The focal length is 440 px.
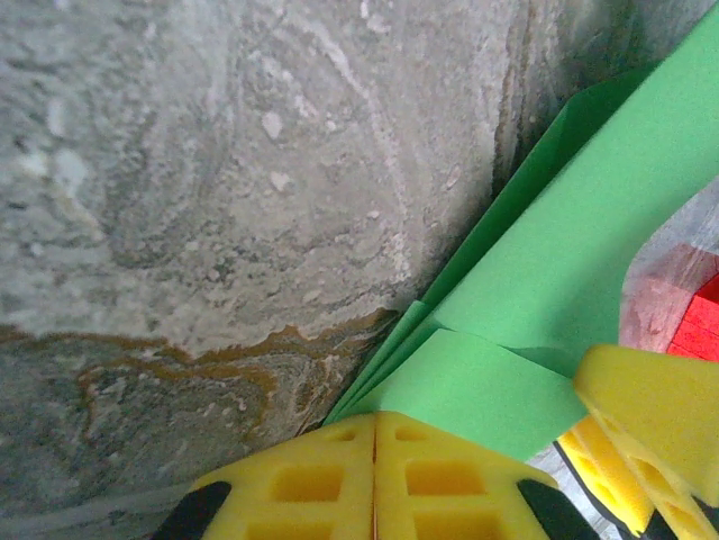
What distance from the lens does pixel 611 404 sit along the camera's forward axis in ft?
0.360

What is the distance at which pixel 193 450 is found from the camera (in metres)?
0.065

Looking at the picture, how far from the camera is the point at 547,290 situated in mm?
108

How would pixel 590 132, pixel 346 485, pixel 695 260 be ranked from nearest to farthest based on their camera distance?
pixel 346 485 → pixel 590 132 → pixel 695 260

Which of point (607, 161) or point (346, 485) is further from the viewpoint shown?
point (607, 161)

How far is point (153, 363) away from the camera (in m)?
0.055

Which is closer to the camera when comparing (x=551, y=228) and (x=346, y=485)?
(x=346, y=485)

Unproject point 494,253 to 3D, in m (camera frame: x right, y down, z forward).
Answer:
(0.025, -0.003, 0.084)

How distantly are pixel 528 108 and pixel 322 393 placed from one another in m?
0.064

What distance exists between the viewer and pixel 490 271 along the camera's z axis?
86mm

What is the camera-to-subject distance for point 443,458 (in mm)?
70

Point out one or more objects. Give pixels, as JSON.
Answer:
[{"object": "paper", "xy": [607, 214]}, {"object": "folded layers", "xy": [584, 259]}]

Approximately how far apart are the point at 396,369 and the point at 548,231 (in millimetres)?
41

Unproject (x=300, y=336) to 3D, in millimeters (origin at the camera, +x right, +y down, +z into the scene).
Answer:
(-10, 10, 69)

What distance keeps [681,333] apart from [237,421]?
306 mm

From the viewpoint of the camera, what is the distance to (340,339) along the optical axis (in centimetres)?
7.5

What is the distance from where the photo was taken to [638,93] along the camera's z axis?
0.074 meters

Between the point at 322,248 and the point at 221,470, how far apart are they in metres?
0.037
